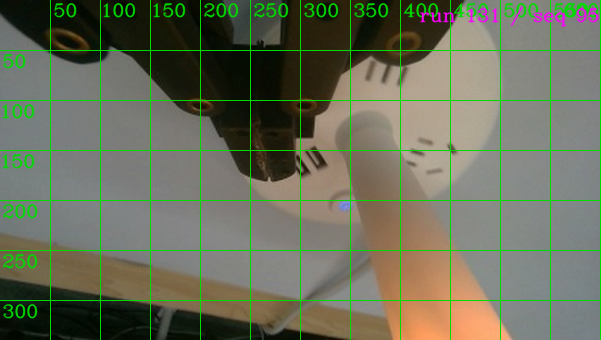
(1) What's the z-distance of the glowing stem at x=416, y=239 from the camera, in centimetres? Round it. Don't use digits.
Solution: eight centimetres
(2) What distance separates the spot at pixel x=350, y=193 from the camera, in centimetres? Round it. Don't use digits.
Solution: fifteen centimetres
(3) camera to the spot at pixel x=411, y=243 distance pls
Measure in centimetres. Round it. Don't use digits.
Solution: eight centimetres
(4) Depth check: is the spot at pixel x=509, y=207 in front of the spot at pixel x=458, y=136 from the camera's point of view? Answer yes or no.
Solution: no
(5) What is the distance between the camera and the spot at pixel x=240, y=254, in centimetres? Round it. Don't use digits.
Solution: twenty-three centimetres
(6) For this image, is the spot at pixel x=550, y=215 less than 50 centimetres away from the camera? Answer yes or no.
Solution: yes
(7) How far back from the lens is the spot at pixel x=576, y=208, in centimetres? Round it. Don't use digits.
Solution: twenty-one centimetres
